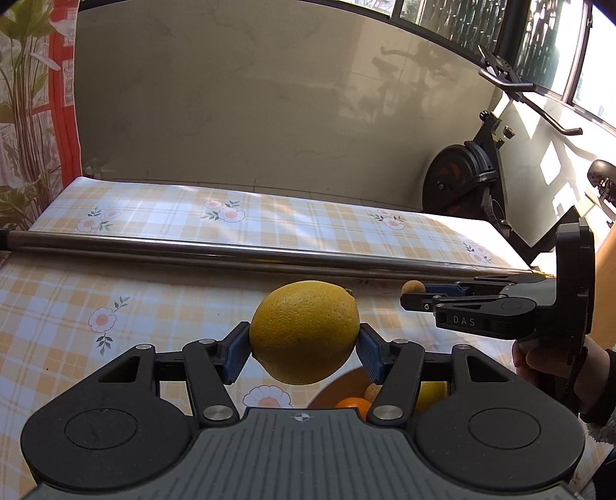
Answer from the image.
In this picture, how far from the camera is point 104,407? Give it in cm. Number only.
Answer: 5.3
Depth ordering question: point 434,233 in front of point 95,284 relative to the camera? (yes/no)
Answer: No.
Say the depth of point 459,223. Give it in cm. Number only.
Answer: 55.4
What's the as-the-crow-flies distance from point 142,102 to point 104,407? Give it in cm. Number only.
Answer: 148.5
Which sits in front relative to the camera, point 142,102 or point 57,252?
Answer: point 57,252
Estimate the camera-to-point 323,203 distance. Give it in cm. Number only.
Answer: 48.7
